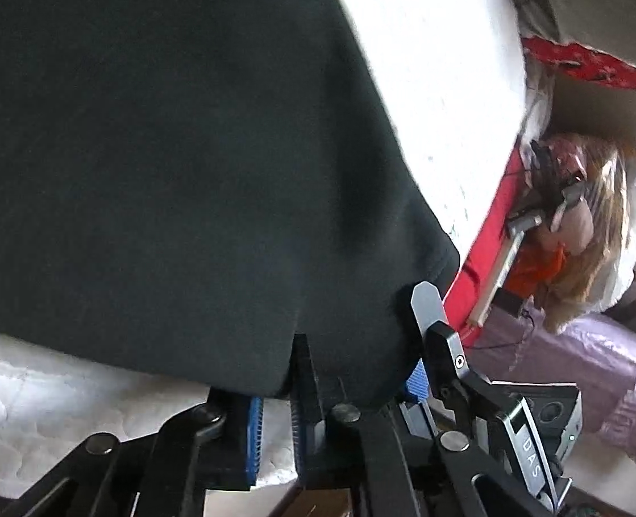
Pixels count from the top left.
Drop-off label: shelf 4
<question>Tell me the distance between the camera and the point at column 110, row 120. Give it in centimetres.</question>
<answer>6.9</answer>
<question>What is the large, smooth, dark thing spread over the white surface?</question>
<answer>It is a piece of black fabric.</answer>
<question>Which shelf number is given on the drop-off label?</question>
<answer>The label gives shelf 4.</answer>
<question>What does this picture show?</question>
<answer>Black gripper jaws with blue pads are at the edge of a large piece of dark fabric lying on a white quilted surface, with assorted clutter off to the right.</answer>
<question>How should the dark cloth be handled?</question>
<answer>Pinch its edge and lift gently.</answer>
